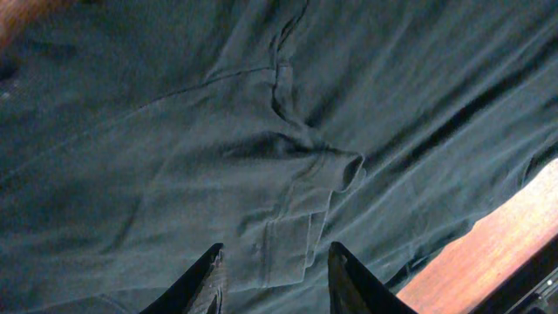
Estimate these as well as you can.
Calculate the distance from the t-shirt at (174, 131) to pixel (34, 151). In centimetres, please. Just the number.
5.3
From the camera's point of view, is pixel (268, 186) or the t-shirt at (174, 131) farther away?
pixel (268, 186)
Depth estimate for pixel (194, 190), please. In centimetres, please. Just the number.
14.1
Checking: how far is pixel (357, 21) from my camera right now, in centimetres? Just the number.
13.1
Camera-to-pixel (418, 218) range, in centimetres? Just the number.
21.7
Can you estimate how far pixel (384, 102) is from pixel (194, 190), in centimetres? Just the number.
11.2
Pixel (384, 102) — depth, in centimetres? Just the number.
15.7
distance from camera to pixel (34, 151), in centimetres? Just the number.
11.0
